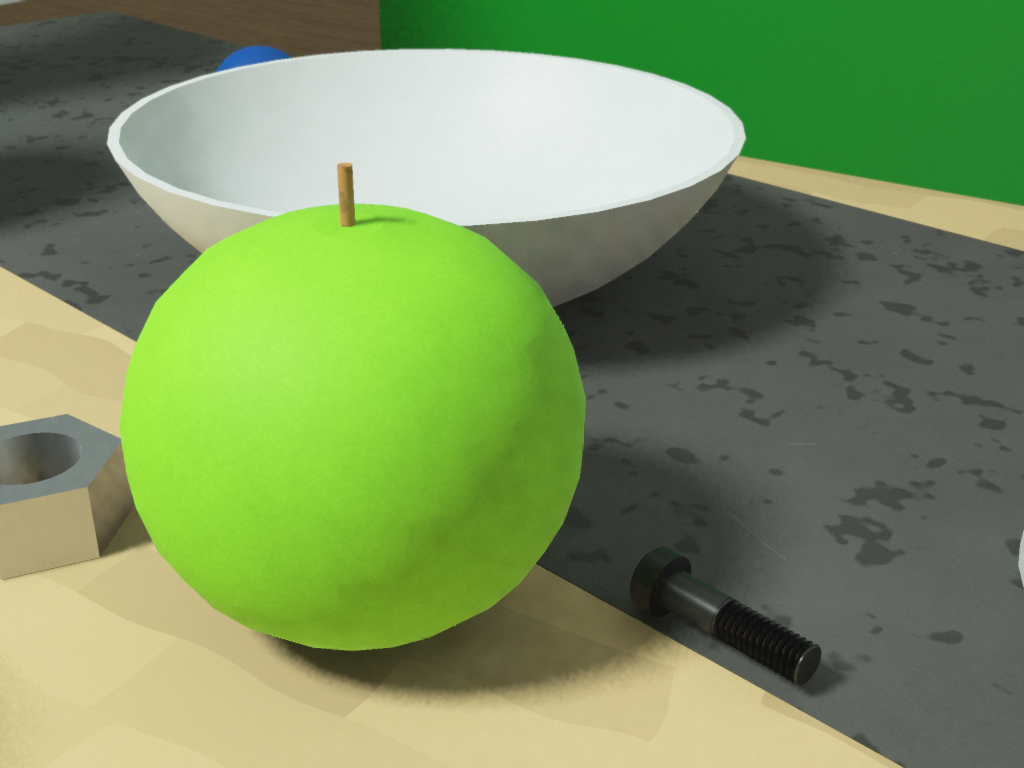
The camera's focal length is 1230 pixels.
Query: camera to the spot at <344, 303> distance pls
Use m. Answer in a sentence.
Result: Along the camera's viewing axis, the spot at <344, 303> is 0.186 m out.
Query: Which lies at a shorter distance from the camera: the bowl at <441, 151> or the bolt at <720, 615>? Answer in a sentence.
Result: Looking at the bowl at <441, 151> and the bolt at <720, 615>, what sits nearer the lens is the bolt.
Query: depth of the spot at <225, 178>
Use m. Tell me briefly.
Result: The spot at <225, 178> sits 0.390 m from the camera.
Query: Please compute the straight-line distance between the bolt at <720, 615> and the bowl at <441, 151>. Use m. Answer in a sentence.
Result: The bolt at <720, 615> and the bowl at <441, 151> sit about 0.254 m from each other.
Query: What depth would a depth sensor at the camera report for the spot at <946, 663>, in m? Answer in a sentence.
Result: In this image, the depth of the spot at <946, 663> is roughly 0.221 m.
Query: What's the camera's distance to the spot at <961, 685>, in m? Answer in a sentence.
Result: Looking through the camera, the spot at <961, 685> is about 0.215 m away.
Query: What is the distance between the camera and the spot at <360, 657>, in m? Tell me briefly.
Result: The spot at <360, 657> is at a depth of 0.221 m.
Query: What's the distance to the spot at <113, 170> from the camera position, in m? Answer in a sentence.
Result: Relative to the camera, the spot at <113, 170> sits at a depth of 0.467 m.
